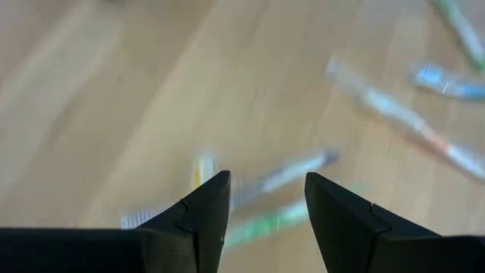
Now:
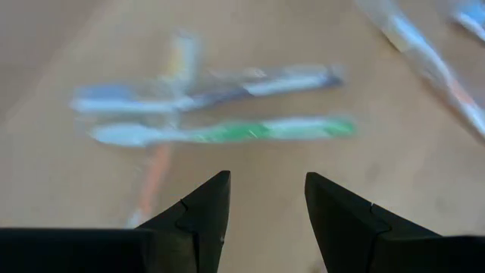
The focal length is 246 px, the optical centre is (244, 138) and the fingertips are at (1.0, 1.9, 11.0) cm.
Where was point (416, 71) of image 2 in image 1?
[398, 132]
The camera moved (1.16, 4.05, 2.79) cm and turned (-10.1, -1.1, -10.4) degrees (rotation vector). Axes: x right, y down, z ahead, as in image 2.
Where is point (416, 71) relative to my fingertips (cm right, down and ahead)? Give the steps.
Match in image 1: (398, 132)
Lens distortion: small
With the camera's turn undone = (398, 132) rotated by (10.1, 1.1, 10.4) degrees = (409, 117)
Parallax in y = 117 − 71 = 46 px
Pixels from centre = 117 − 138 = -21 px
Depth = (focal length × move down − pixels from centre × move ahead) / parallax = (246 × 4.05 − (-21) × 2.79) / 46 = (996.3 − (-58.59)) / 46 = 1054.89 / 46 = 22.9 cm
Right of the camera ≈ 16.2 cm
Down from the camera ≈ -6.3 cm
From the fingertips = (right, down, depth) − fingertips = (16.2, -6.3, 22.9) − (1.0, 1.9, 11.0) = (15.2, -8.2, 11.9) cm
If I closed now, would that point be between the fingertips? no
